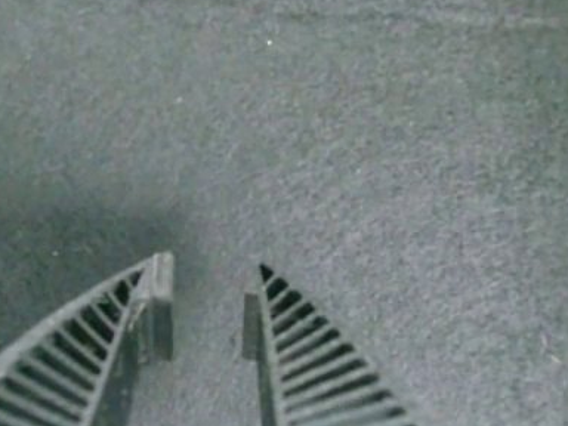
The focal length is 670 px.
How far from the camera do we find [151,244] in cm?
14.7

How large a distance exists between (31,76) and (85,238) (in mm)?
41

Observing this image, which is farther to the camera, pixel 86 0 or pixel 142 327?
pixel 86 0

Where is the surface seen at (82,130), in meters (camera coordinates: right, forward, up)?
(-0.046, 0.149, 0.019)

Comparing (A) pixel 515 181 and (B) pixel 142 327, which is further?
(A) pixel 515 181

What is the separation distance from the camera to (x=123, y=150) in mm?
150

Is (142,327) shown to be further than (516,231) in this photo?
No

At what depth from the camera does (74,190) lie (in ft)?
0.484

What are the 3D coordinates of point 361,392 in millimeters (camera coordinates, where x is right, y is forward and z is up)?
(10, 92, -24)

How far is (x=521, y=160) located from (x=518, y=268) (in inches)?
0.95

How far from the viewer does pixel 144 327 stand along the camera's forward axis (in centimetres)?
11.6

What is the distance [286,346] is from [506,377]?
0.227 ft

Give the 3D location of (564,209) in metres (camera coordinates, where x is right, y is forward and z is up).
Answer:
(0.061, 0.157, 0.001)

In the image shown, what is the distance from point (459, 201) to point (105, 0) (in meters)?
0.094

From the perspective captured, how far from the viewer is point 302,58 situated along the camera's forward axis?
15.7 cm

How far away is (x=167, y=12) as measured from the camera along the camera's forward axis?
6.12 inches

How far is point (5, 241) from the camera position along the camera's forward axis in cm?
14.4

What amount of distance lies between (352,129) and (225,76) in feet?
0.104

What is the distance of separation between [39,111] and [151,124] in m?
0.026

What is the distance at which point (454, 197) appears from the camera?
0.509 ft

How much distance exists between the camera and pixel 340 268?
0.150 metres
